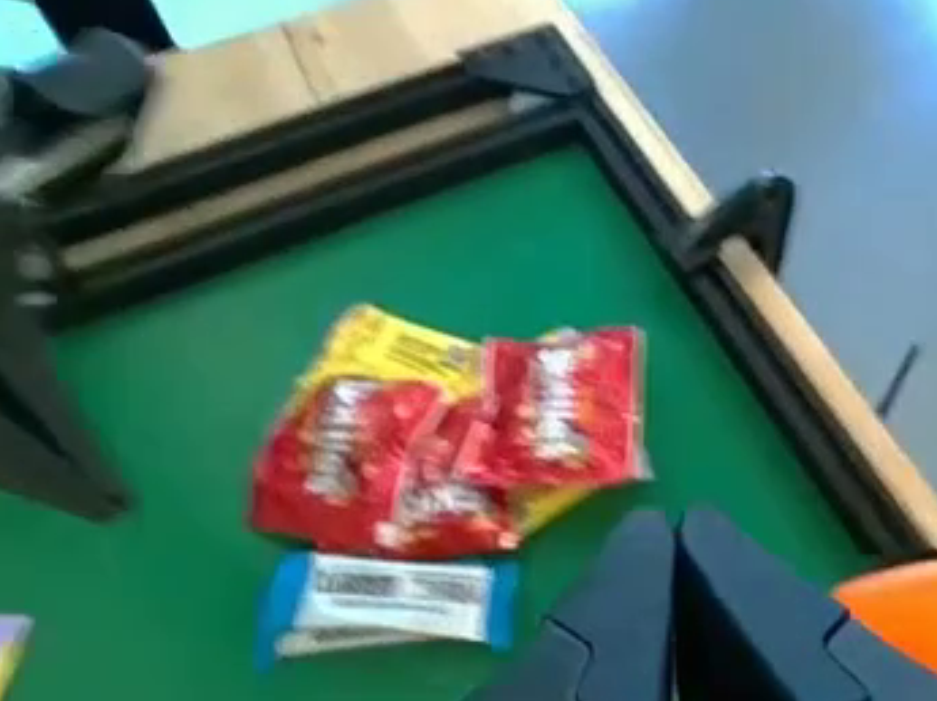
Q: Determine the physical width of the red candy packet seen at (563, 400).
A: Looks like 2.7 inches.
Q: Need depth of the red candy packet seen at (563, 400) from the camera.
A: About 14.8 inches.
